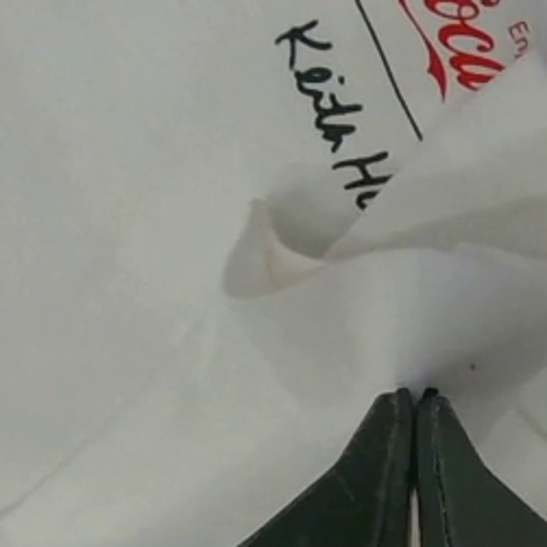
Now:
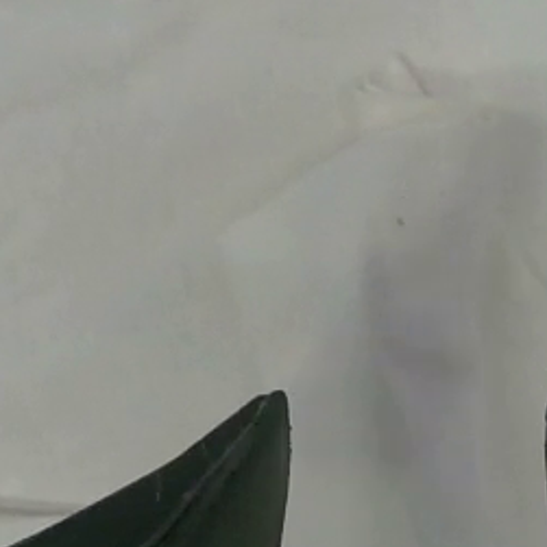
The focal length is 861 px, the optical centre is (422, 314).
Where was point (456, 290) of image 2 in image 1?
[104, 245]
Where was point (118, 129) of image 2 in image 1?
out of view
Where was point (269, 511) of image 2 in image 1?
on the gripper
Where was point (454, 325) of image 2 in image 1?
[120, 280]
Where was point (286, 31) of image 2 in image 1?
out of view
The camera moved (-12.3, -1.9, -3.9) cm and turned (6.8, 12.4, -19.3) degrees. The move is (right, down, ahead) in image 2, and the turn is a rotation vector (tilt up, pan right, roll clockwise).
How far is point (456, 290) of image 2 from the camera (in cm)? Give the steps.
Same point in image 1: (104, 245)
Lens distortion: small
Corrected for the turn = (104, 245) rotated by (-6.8, -12.4, 19.3) degrees = (-93, 199)
Disparity in x = -93 − 456 = -549 px
Pixels from centre = -93 − 422 = -515 px
Depth = (focal length × move right − pixels from centre × move ahead) / disparity = (861 × (-12.3) − (-515) × (-3.9)) / (-549) = (-10590.3 − 2008.5) / (-549) = -12598.8 / (-549) = 22.9 cm
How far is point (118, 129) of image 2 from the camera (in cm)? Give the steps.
Same point in image 1: out of view, so can't triangulate
Depth by eye ≈ 22.5 cm
